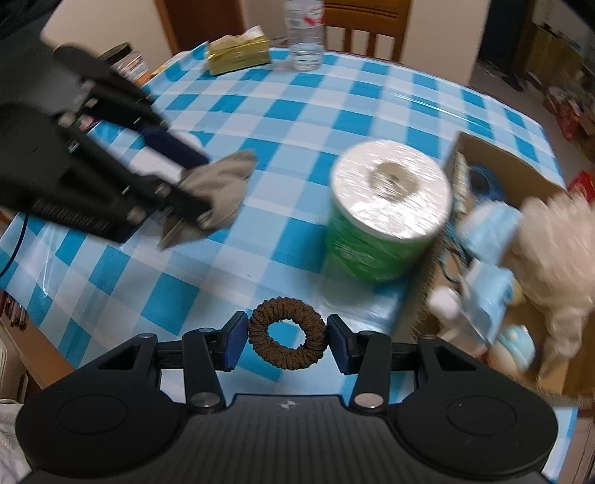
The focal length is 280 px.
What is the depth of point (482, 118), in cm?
38.3
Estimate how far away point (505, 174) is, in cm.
25.5
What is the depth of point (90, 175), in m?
0.083
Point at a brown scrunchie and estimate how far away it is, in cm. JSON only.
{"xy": [275, 309], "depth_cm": 14.3}
